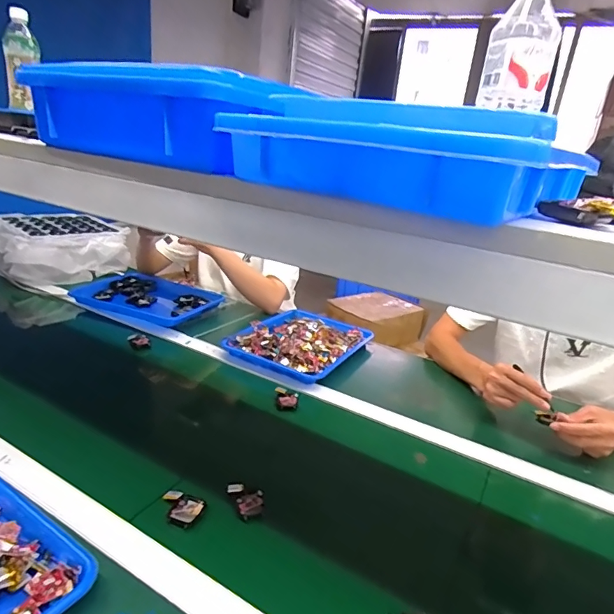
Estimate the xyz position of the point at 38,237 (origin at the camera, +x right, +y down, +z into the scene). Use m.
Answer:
(-0.733, -0.190, 1.224)

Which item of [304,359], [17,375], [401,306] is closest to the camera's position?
[304,359]

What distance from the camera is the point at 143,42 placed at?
2.132 meters

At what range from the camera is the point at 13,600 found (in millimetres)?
426

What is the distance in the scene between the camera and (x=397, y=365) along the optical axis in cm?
100.5

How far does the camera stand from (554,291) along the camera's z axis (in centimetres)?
25.4

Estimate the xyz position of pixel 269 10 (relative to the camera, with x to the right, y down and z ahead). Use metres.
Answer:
(-0.206, -1.631, 2.464)

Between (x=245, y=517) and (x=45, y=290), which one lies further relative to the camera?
(x=45, y=290)

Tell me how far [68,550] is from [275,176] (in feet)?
1.498

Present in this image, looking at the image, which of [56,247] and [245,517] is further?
[56,247]

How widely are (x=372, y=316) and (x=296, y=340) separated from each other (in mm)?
1578

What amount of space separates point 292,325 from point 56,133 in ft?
2.389

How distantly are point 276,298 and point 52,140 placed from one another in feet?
2.645

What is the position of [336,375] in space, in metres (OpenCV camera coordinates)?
(0.062, 0.146, 0.951)

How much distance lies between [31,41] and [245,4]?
198.2 centimetres

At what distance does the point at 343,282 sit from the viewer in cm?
278.8

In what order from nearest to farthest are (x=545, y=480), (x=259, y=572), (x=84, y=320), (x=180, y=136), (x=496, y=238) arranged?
(x=496, y=238) → (x=180, y=136) → (x=259, y=572) → (x=545, y=480) → (x=84, y=320)

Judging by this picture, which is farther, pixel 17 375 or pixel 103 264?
pixel 17 375

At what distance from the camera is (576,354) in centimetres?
93.1

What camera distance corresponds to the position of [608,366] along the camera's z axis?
0.904 meters

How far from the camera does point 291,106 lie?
11.26 inches

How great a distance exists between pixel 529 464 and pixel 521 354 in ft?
1.108

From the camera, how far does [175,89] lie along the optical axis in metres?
0.307
